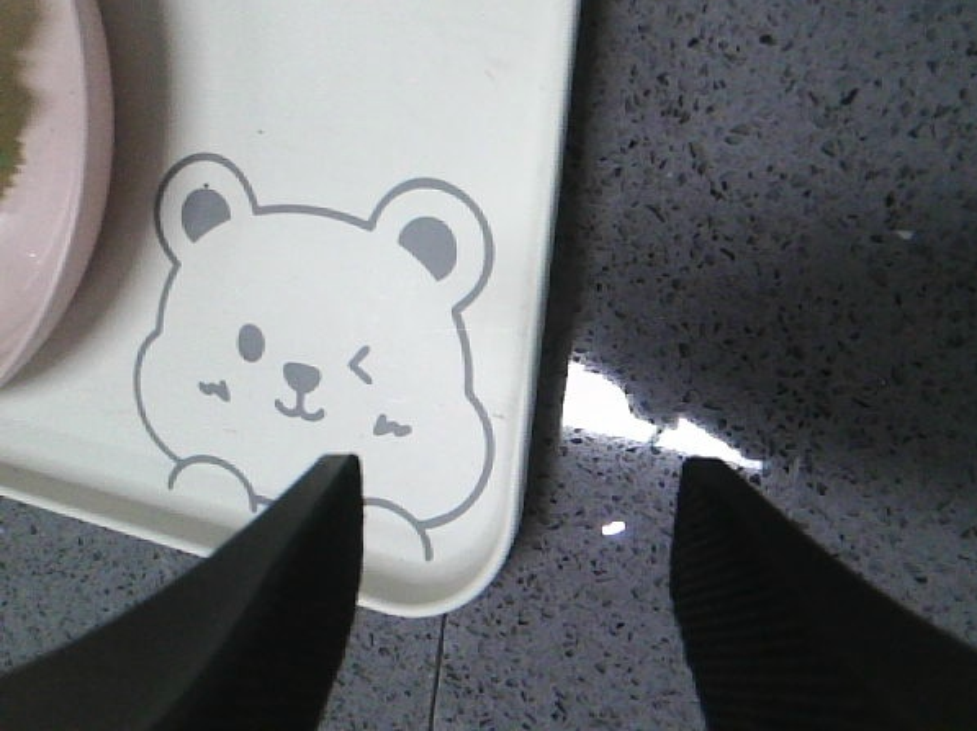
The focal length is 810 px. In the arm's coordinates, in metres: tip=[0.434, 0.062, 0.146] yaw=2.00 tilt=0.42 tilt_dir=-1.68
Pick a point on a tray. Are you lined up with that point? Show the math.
Tray: pixel (315, 282)
Going straight down, the gripper lands at: (642, 390)
Offset right in the image ≈ -0.091 m
Offset up in the image ≈ 0.022 m
Image right, in the arm's axes = (cos(yaw), sin(yaw)) = (cos(2.00), sin(2.00)) = (-0.416, 0.909)
Image up, in the arm's axes = (-sin(yaw), cos(yaw)) = (-0.909, -0.416)
Move = offset right × image right + offset up × image up = -0.091 × (-0.416, 0.909) + 0.022 × (-0.909, -0.416) = (0.018, -0.092) m
New position = tip + move = (0.434, 0.062) + (0.018, -0.092) = (0.452, -0.030) m
Length of the move = √(0.018² + (-0.092)²) = 0.094 m
Lined up (within 0.02 m)? 0.094 ≥ 0.02, so no
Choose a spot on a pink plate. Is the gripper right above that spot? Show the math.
Pink plate: pixel (53, 203)
Going straight down, the gripper lands at: (642, 390)
Offset right in the image ≈ -0.182 m
Offset up in the image ≈ 0.040 m
Image right, in the arm's axes = (cos(yaw), sin(yaw)) = (cos(2.00), sin(2.00)) = (-0.416, 0.909)
Image up, in the arm's axes = (-sin(yaw), cos(yaw)) = (-0.909, -0.416)
Move = offset right × image right + offset up × image up = -0.182 × (-0.416, 0.909) + 0.040 × (-0.909, -0.416) = (0.039, -0.182) m
New position = tip + move = (0.434, 0.062) + (0.039, -0.182) = (0.473, -0.120) m
Length of the move = √(0.039² + (-0.182)²) = 0.186 m
Lined up (within 0.02 m)? 0.186 ≥ 0.02, so no
